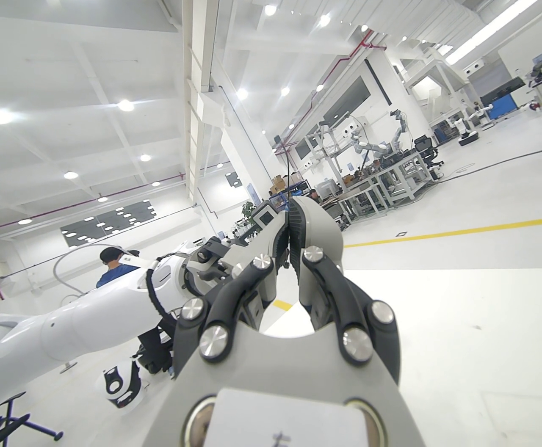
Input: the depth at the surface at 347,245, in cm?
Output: 316.8 cm
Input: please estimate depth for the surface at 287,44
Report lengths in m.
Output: 3.841 m
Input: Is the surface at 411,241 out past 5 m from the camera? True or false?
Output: False
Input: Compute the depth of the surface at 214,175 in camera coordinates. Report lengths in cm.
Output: 647.1 cm
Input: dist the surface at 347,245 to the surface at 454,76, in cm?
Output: 555.3 cm
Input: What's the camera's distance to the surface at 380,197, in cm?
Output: 383.5 cm
